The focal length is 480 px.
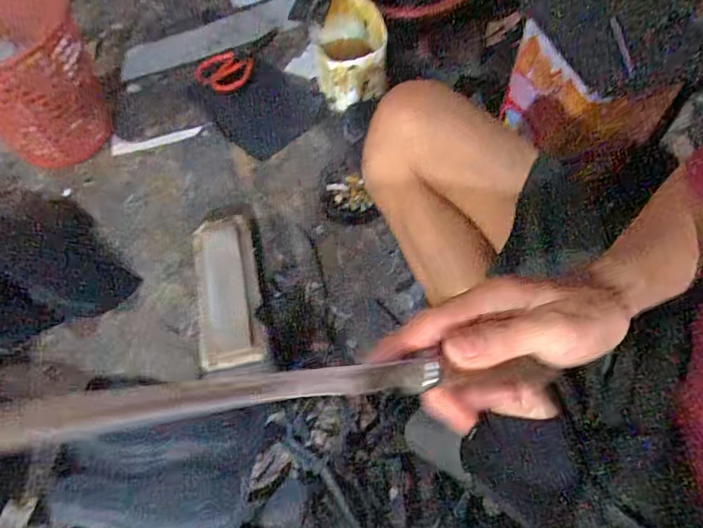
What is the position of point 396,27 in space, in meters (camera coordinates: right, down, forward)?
(0.081, -0.430, 0.878)

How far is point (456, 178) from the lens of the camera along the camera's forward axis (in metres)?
0.488

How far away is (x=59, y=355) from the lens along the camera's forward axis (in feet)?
2.179

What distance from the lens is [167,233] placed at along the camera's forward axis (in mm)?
754

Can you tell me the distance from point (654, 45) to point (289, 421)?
633 millimetres

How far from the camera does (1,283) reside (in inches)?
26.16

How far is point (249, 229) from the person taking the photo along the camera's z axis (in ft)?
2.429

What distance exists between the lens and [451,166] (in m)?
0.489

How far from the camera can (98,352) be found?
0.679 meters

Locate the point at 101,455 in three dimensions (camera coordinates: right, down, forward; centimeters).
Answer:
(-31.7, 24.2, 60.2)

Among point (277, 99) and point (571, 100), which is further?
point (277, 99)

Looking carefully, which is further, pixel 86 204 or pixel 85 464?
pixel 86 204

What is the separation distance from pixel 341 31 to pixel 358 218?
1.310 feet

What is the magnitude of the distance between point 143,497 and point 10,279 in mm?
365

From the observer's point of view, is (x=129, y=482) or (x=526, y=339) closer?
(x=526, y=339)

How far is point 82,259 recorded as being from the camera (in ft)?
2.376

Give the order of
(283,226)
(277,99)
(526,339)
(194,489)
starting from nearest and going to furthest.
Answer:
1. (526,339)
2. (194,489)
3. (283,226)
4. (277,99)

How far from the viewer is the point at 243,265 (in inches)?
28.01

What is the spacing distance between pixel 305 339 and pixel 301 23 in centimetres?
56.9

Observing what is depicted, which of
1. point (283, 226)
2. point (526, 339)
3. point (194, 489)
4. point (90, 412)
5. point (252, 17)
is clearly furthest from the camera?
point (252, 17)

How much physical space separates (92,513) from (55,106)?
2.029 feet

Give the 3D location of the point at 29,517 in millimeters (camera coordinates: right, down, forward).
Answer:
(-395, 310, 579)

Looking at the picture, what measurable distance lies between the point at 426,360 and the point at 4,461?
2.059 ft
